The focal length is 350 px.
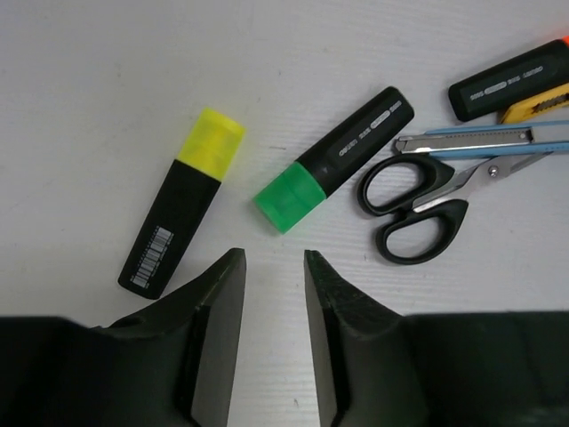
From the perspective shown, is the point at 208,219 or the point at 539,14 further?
the point at 539,14

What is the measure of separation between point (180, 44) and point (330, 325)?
0.603ft

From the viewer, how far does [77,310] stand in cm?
18.8

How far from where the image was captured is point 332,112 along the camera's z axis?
0.20 metres

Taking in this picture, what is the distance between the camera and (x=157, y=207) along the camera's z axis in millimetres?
180

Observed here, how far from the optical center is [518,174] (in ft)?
0.71

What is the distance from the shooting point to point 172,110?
0.19m

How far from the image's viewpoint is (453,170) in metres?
0.21

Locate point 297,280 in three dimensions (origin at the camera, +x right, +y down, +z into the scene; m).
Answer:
(0.006, 0.036, 0.201)

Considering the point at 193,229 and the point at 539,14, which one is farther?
the point at 539,14

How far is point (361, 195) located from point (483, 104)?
0.299ft

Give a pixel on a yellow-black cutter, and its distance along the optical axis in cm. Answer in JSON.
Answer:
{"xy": [538, 102], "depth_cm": 20.8}

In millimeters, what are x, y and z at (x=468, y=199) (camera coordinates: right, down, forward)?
(112, -12, 213)

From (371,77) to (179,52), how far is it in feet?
0.37

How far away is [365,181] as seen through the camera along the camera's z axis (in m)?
0.20

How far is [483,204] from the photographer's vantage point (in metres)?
0.21

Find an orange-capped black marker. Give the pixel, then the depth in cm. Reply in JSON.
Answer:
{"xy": [507, 79], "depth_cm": 20.2}

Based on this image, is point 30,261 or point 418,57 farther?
point 418,57

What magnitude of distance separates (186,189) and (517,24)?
22.9 centimetres

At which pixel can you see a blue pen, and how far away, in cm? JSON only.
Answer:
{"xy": [497, 141], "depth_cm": 20.6}

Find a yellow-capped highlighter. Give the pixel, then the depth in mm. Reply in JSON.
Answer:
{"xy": [182, 203], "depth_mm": 180}
